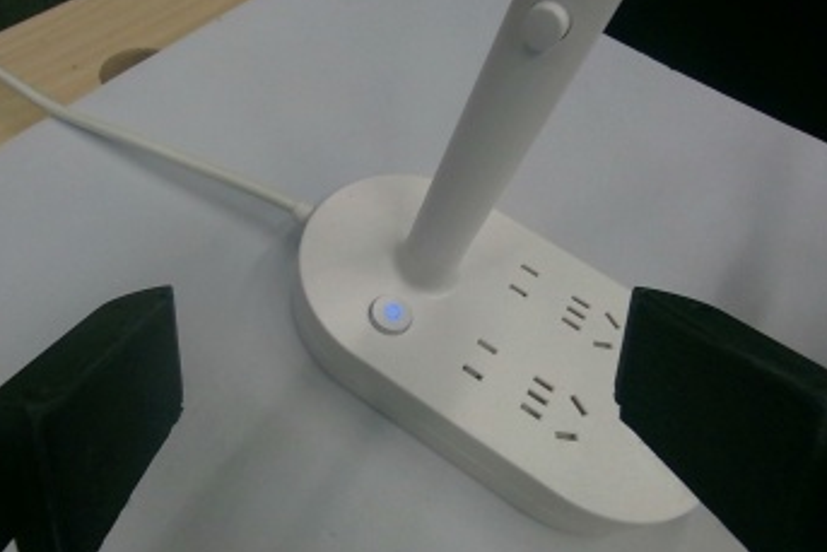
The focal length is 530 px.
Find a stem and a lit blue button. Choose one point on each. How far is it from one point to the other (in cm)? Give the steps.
Stem: pixel (478, 143), depth ≈ 14.6 cm
Lit blue button: pixel (391, 314), depth ≈ 19.5 cm
Gap across the image ≈ 5.5 cm
Depth gap = 19.5 - 14.6 = 4.9 cm
Distance = √(gap across the image² + depth gap²) = √(5.5² + 4.9²) = 7.4 cm
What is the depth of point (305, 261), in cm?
20.5
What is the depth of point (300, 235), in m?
0.247
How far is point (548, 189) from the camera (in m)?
0.291
